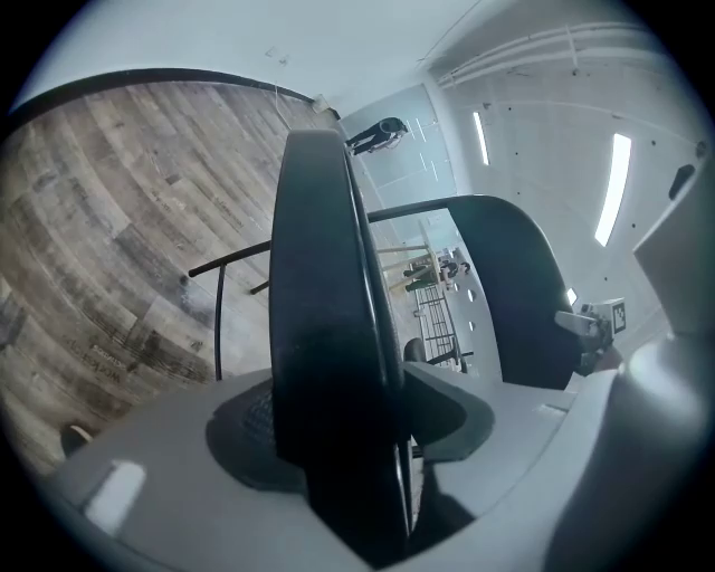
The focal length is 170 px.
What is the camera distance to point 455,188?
3796mm

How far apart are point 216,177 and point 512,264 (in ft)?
3.231

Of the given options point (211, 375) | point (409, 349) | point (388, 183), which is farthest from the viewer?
point (388, 183)

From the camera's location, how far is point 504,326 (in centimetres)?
22.3

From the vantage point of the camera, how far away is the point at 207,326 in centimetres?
41.6

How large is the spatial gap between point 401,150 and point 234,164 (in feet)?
13.611

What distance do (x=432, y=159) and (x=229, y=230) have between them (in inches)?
184.23

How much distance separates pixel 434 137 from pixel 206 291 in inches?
193.00

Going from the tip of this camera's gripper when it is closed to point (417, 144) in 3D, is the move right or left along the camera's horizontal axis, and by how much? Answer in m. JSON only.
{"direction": "right", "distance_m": 1.457}

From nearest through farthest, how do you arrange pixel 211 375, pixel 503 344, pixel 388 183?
pixel 503 344 < pixel 211 375 < pixel 388 183

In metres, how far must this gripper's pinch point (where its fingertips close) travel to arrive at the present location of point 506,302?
0.269

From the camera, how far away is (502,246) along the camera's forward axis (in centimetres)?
23.5

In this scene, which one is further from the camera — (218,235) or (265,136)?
(265,136)

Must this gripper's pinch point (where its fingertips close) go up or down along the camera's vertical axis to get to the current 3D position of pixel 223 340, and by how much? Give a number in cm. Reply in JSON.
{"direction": "down", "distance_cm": 13.4}

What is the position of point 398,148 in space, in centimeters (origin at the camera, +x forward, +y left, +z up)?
(333.0, -101.8, 321.4)

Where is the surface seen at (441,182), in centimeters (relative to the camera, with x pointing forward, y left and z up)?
(376.8, -226.2, 263.0)

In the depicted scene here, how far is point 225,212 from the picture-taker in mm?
550

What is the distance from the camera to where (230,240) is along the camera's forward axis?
558mm

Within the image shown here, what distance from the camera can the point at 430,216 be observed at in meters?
4.449

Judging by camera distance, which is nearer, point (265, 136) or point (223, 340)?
point (223, 340)

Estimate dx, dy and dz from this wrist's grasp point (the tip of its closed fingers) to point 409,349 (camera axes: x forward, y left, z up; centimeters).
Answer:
(91.1, -34.0, -37.5)

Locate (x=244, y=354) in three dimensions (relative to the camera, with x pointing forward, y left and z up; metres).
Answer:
(0.503, 0.389, -0.252)

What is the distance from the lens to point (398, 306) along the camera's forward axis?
279.5 centimetres

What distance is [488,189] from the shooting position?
351.4 cm

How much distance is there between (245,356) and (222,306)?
191 mm

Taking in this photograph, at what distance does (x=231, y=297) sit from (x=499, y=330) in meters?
0.741

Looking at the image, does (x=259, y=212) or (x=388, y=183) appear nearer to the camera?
(x=259, y=212)
